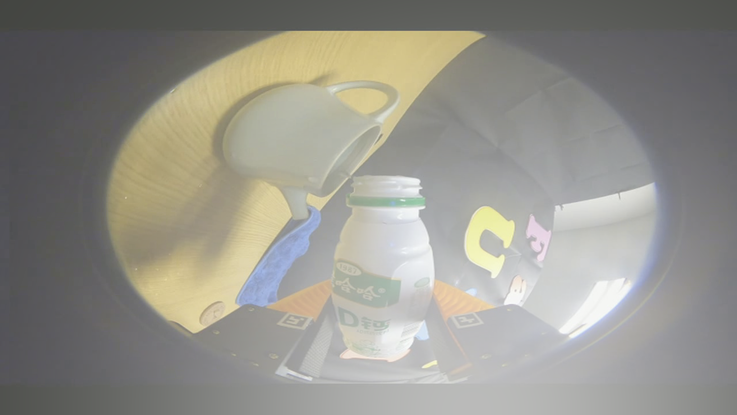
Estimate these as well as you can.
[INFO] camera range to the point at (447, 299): 0.097 metres
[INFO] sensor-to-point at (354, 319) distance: 0.092 metres
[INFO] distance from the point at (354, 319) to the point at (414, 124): 0.722 metres
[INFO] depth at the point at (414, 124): 0.569 metres
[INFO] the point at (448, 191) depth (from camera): 0.645 metres
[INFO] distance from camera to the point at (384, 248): 0.081 metres
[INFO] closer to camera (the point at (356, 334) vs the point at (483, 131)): The point at (356, 334)
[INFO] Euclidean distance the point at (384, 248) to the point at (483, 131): 0.827 metres
